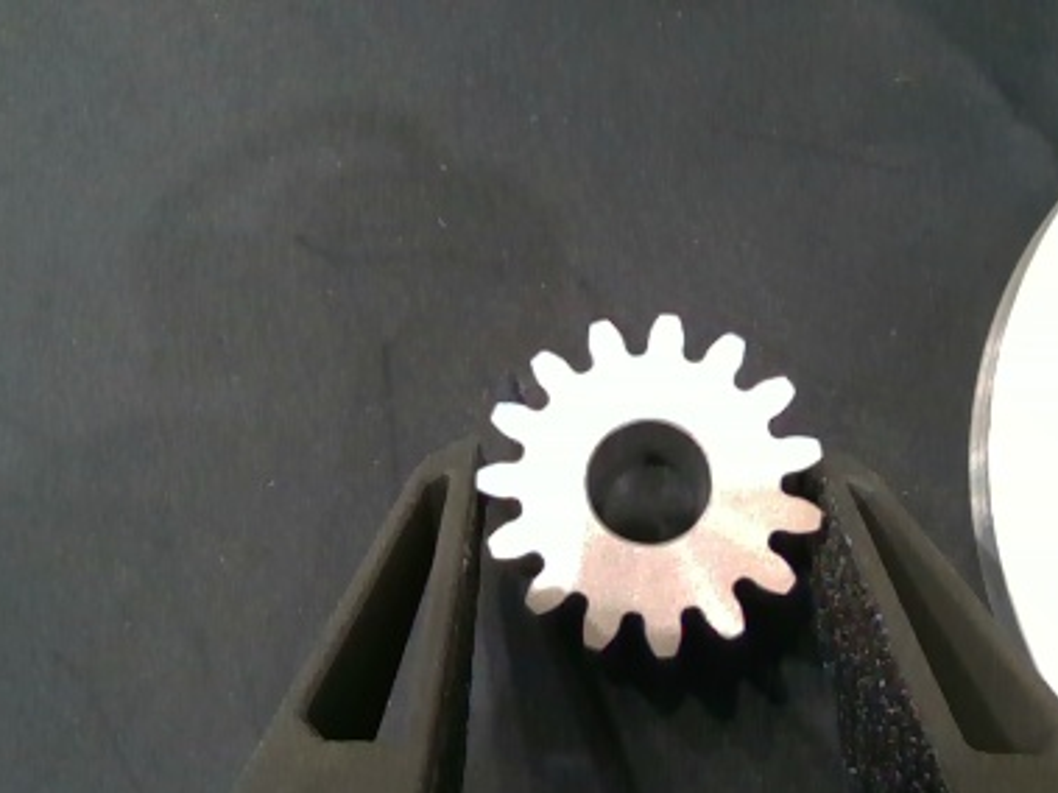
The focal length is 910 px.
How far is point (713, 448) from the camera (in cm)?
11.1
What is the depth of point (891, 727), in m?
0.09
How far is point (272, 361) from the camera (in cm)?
14.3
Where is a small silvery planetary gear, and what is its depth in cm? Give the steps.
Pixel: (649, 423)
Edge pixels: (478, 487), (780, 487)
Size in the image = 780 − 478 = 302 px
Real size ≈ 3.7 cm
Depth = focal length × real size / size in the image = 910 × 3.7 / 302 = 11.1 cm
